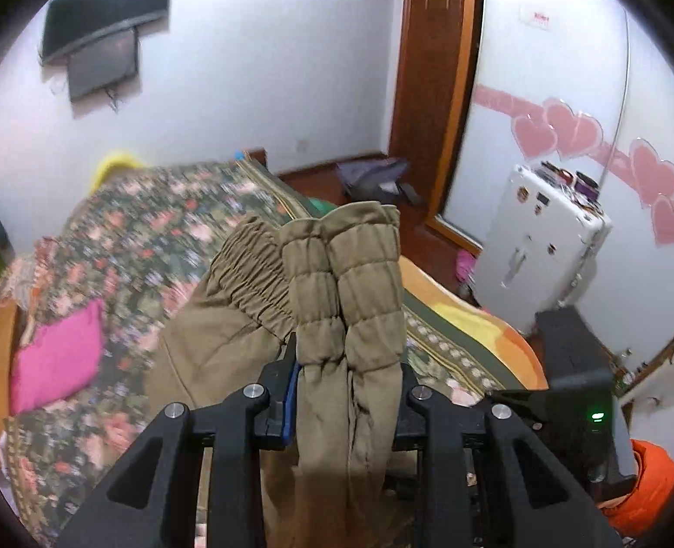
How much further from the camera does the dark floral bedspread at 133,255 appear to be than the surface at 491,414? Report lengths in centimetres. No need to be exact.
29

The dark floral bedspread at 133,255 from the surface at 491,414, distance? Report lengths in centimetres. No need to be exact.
49

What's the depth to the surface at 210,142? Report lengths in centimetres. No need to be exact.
133

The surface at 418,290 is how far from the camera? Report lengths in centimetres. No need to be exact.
40

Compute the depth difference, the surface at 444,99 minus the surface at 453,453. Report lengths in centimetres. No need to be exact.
150

